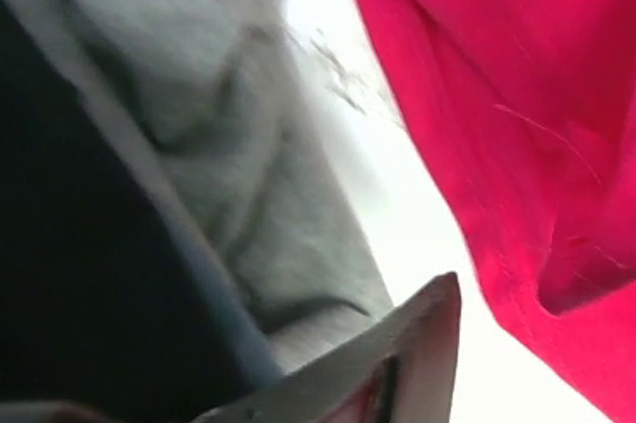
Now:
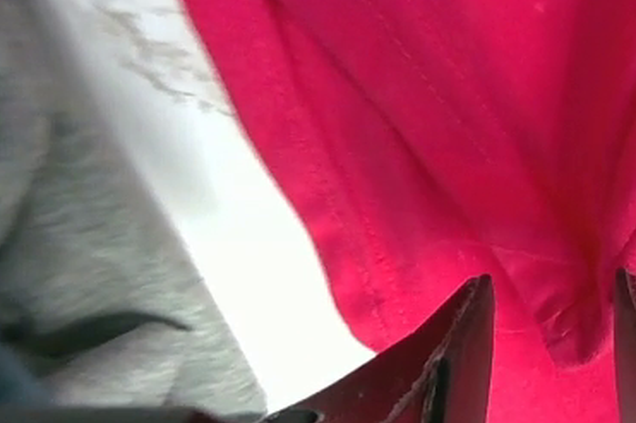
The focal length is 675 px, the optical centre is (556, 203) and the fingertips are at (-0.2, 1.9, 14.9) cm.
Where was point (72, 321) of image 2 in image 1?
[286, 300]
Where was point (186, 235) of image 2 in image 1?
[366, 228]
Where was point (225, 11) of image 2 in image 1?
[397, 37]
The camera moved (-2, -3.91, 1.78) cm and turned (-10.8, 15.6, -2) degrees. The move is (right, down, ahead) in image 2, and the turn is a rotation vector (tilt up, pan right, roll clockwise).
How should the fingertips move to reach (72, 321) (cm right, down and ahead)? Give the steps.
Match in image 1: (286, 300)
Lens distortion: small
Corrected for the turn = (286, 300) rotated by (10.8, -15.6, 2) degrees = (42, 162)
Shift in y = 162 − 321 = -159 px
Pixels from centre = 162 − 203 = -41 px
Depth = (focal length × move down − pixels from centre × move ahead) ÷ shift = (675 × (-3.91) − (-41) × 1.78) ÷ (-159) = (-2639.25 − (-72.98)) ÷ (-159) = -2566.27 ÷ (-159) = 16.1 cm
Right of the camera ≈ -11.7 cm
Down from the camera ≈ 2.9 cm
From the fingertips = (right, down, depth) − fingertips = (-11.7, 2.9, 16.1) − (-0.2, 1.9, 14.9) = (-11.5, 1.0, 1.2) cm
Between the fingers? no
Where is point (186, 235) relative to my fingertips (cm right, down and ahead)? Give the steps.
Match in image 1: (366, 228)
Lens distortion: small
Corrected for the turn = (366, 228) rotated by (10.8, -15.6, 2) degrees = (142, 83)
Shift in y = 83 − 235 = -152 px
Pixels from centre = 83 − 203 = -120 px
Depth = (focal length × move down − pixels from centre × move ahead) ÷ shift = (675 × (-3.91) − (-120) × 1.78) ÷ (-152) = (-2639.25 − (-213.6)) ÷ (-152) = -2425.65 ÷ (-152) = 16.0 cm
Right of the camera = (x − centre x) × depth ÷ focal length = (186 − 556) × 16.0 ÷ 675 = -8.8 cm
Down from the camera = (y − centre y) × depth ÷ focal length = (235 − 203) × 16.0 ÷ 675 = 0.8 cm
From the fingertips = (right, down, depth) − fingertips = (-8.8, 0.8, 16.0) − (-0.2, 1.9, 14.9) = (-8.6, -1.1, 1.1) cm
Between the fingers? no
